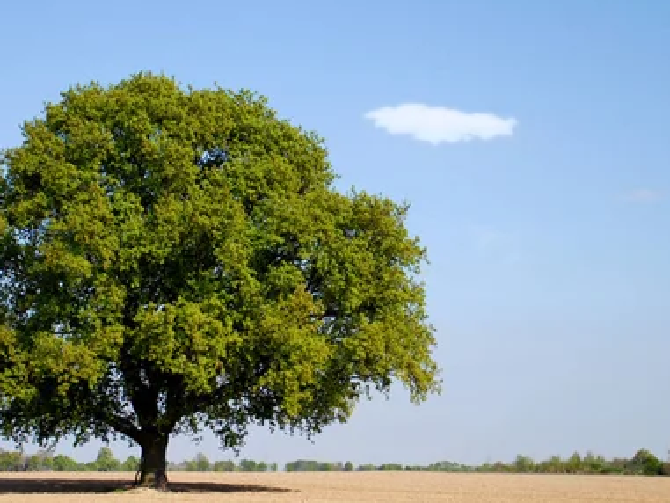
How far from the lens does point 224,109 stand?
4337 cm

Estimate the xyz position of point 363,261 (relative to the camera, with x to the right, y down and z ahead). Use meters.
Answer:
(1.07, 0.37, 40.98)

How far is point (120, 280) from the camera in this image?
39955 mm

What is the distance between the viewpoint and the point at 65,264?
37.5 meters

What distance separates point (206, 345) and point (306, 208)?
22.3 feet

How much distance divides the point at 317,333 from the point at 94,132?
11.6 meters

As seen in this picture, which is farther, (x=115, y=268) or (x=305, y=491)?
(x=305, y=491)

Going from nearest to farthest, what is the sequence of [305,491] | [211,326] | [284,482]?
1. [211,326]
2. [305,491]
3. [284,482]

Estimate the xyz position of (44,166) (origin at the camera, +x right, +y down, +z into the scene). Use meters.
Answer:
(-11.07, -3.25, 40.76)

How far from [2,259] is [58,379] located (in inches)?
247

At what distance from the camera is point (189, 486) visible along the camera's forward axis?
171 ft

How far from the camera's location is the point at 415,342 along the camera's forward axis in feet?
138

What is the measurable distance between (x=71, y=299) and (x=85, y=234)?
2969 mm

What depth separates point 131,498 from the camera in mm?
38159

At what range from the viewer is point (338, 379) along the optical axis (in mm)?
41637

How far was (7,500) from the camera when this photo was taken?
122ft

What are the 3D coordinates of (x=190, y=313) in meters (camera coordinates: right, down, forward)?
(-5.01, 2.17, 37.23)

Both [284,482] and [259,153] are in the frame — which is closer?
[259,153]

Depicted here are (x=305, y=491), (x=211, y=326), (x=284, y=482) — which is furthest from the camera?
(x=284, y=482)

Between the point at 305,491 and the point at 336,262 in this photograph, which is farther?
the point at 305,491

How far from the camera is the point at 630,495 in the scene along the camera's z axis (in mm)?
47209

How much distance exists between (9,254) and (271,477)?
4034cm

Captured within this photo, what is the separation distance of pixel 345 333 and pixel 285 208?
218 inches
